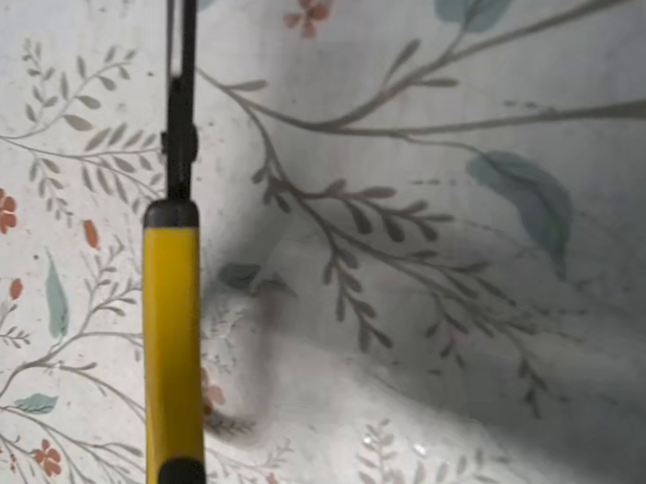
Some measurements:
What is the distance between the camera and the surface at (62, 174)? Answer: 155 mm.
camera to the surface at (301, 235) distance pls Answer: 130 mm.
Would the surface at (415, 270) be more than 80 mm from the camera in this shot? (Y/N) Answer: Y.
What depth would a depth sensor at the camera report for the surface at (576, 479)? Answer: 117 mm.
what depth is the surface at (303, 322) at Answer: 133 mm.
Estimate the distance between the camera and the surface at (297, 263). Answer: 131 mm.
